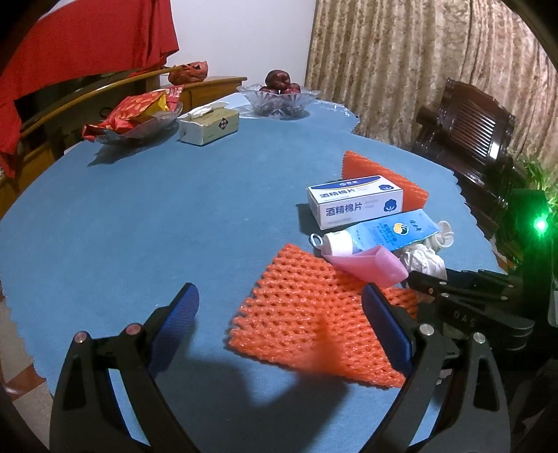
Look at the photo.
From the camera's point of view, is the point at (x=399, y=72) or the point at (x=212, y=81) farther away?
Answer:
point at (x=399, y=72)
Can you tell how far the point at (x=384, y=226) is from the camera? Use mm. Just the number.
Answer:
217
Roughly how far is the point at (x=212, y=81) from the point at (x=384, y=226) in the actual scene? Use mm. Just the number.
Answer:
1367
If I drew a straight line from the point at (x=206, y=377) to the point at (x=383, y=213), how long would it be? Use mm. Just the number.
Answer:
236
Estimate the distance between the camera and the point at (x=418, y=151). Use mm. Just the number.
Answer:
1074
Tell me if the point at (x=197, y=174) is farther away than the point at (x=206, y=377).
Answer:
Yes.
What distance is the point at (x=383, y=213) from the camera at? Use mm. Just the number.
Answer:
224
